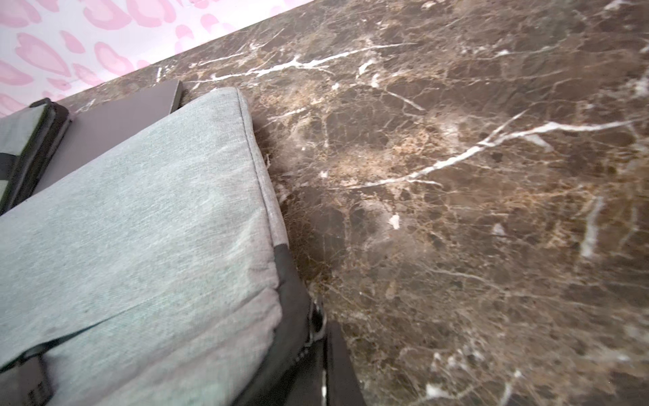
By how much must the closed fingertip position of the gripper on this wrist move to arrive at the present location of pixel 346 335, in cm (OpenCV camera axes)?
(1.7, 3.5, 6.3)

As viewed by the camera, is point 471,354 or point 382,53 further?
point 382,53

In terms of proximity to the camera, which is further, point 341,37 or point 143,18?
point 143,18

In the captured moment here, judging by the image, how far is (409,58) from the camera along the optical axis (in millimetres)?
244

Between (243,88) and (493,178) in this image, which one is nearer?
(493,178)

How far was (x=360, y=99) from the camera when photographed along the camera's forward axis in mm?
239

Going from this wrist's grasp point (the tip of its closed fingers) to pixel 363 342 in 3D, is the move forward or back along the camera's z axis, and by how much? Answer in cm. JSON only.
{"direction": "forward", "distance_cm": 5.9}

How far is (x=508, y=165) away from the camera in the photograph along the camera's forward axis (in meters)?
0.174

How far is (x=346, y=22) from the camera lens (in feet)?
0.978

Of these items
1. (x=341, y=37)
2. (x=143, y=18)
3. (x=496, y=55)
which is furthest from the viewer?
(x=143, y=18)

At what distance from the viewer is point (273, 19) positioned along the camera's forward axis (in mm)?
353

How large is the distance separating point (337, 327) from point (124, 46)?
1.922 ft

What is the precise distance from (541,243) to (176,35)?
22.37 inches

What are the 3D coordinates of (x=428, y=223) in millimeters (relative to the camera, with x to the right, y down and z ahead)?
(81, 14, 173)

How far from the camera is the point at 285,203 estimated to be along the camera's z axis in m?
0.214

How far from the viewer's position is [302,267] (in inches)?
7.32

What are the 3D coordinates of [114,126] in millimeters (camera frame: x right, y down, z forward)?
(-302, -105, 330)

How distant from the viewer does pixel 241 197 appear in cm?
18.0

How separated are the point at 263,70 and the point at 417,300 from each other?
0.310 m

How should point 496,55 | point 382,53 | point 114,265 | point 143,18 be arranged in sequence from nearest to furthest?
point 114,265 < point 496,55 < point 382,53 < point 143,18

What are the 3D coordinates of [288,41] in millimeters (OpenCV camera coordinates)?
(-46, -212, 317)

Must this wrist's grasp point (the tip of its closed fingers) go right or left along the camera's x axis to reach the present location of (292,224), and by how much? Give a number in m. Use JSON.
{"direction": "left", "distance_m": 0.027}

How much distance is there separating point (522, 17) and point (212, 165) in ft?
1.077

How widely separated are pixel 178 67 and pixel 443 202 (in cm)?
43.9

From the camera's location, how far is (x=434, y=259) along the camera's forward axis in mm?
162

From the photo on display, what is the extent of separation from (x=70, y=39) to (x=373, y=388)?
0.667 m

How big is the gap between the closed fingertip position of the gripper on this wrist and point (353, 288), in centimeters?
7.8
